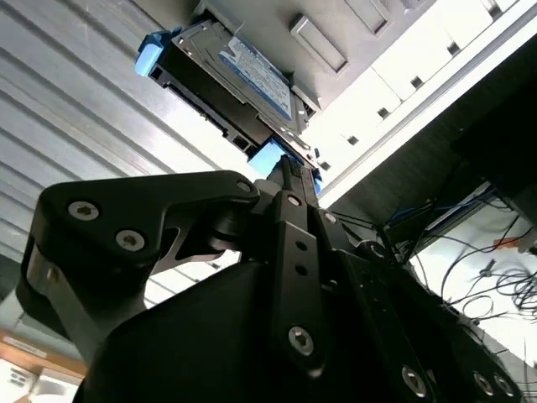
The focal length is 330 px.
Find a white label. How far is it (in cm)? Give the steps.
Position in the image: (248, 63)
Edge pixels: (228, 45), (290, 102)
Size in the image = √((290 − 228)² + (102 − 45)²) = 84 px
True size ≈ 5.7 cm
Distance = focal length × true size ÷ size in the image = 330 × 5.7 ÷ 84 = 22.4 cm
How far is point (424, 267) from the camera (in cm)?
133.9
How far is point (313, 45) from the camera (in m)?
0.282
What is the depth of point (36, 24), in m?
0.290
